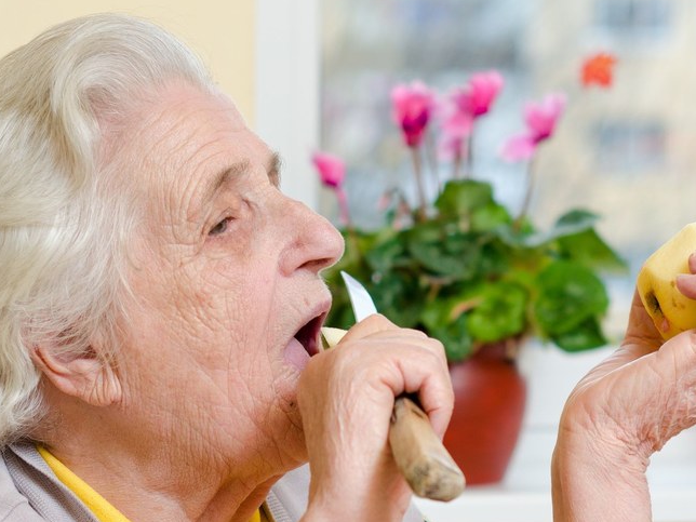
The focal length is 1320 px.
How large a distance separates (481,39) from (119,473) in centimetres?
126

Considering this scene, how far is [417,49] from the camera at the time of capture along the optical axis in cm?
214

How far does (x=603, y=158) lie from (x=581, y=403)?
1120 millimetres

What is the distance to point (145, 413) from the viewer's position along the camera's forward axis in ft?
3.43

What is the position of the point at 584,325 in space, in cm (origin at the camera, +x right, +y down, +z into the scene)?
(33, 9, 182)

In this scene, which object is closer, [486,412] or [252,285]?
[252,285]

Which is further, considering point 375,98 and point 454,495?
point 375,98

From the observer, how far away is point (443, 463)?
789 millimetres

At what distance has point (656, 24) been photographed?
7.19 feet

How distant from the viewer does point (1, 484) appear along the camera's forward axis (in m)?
1.02

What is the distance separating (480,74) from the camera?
6.92 feet

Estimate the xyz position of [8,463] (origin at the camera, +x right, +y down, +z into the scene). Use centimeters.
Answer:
(-28, 17, 108)

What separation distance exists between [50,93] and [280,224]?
0.68 ft

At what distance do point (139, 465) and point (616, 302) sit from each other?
1268 mm

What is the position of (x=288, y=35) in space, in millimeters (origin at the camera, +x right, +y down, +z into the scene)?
(-89, -336, 1960)

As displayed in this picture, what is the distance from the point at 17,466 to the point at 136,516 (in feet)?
0.35

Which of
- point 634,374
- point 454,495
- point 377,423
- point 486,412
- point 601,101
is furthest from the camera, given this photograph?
point 601,101

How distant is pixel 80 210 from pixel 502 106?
4.07 ft

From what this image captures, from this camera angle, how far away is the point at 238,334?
1.03 metres

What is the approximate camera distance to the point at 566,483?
3.69ft

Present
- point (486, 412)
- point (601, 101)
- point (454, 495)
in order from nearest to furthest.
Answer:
point (454, 495), point (486, 412), point (601, 101)

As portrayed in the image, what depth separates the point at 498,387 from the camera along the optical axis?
6.01 ft

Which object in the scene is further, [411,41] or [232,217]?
[411,41]
